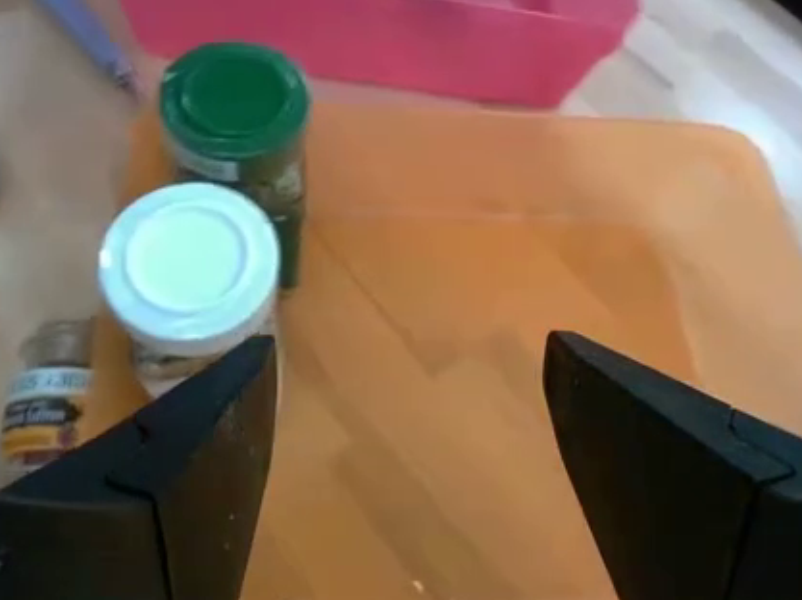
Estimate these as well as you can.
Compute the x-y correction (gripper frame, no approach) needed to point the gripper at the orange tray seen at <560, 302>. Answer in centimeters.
7.8 cm to the right and 6.4 cm down
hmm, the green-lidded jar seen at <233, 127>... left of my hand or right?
Left
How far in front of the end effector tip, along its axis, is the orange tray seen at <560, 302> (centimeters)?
16.8 cm
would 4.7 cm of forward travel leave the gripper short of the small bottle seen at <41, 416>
Yes
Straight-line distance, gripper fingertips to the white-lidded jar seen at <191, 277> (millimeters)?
72 mm
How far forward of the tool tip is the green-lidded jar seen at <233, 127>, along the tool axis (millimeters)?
84 mm
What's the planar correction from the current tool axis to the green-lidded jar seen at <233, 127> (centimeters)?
4.9 cm to the left and 2.9 cm up
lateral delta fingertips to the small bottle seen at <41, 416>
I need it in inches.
4.5 in to the left
